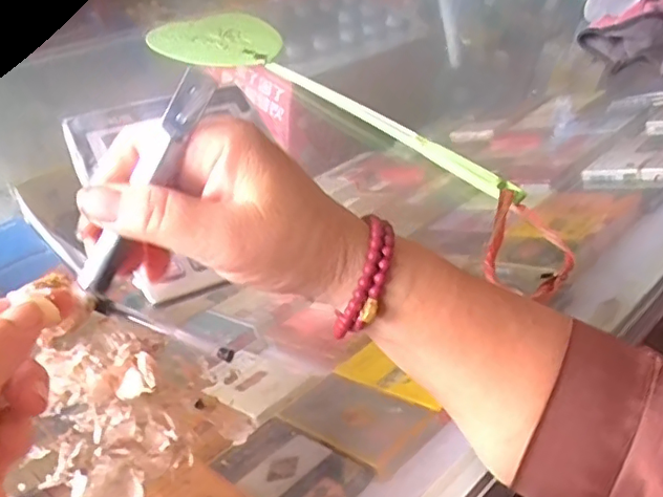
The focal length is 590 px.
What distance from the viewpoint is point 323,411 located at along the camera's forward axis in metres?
0.394

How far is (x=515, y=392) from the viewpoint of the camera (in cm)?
26.9

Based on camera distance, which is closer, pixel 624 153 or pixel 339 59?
pixel 624 153

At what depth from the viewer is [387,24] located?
1123 millimetres

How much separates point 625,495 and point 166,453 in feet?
0.720

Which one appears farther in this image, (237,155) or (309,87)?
(309,87)

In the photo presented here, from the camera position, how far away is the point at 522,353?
270 mm

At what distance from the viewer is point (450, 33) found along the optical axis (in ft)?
3.361

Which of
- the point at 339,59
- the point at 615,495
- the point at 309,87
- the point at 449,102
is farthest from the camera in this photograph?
the point at 449,102

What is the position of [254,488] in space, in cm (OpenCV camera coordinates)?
(-4.5, 14.0, 34.1)

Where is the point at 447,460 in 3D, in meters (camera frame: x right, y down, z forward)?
(0.064, 0.117, 0.323)

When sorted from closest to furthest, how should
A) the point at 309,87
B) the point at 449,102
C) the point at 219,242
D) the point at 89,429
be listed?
1. the point at 219,242
2. the point at 89,429
3. the point at 309,87
4. the point at 449,102

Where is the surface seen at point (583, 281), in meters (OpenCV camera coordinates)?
(0.194, 0.025, 0.450)

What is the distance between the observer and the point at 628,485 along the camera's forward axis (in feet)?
0.866

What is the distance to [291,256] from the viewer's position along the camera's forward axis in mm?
245

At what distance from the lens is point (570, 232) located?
0.501 m

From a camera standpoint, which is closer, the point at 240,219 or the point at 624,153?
the point at 240,219

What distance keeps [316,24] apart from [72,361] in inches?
38.41

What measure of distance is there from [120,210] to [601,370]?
0.228 meters

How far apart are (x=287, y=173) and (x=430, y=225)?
431 mm

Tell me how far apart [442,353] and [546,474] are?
0.250 ft

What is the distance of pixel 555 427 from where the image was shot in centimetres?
26.8

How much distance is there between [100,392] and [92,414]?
12 millimetres
